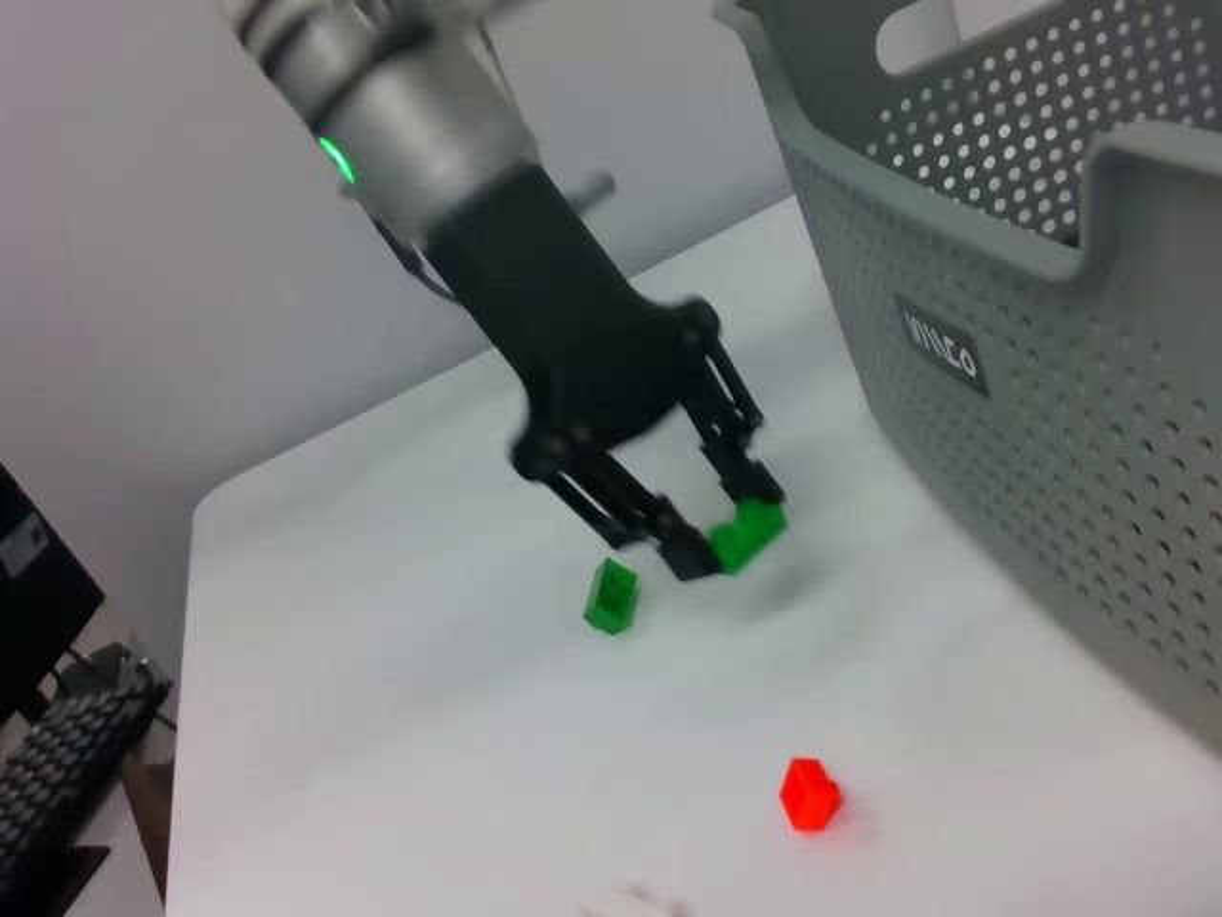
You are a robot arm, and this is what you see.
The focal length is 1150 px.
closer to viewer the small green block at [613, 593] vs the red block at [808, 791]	the red block
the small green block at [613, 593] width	20 millimetres
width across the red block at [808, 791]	19 millimetres
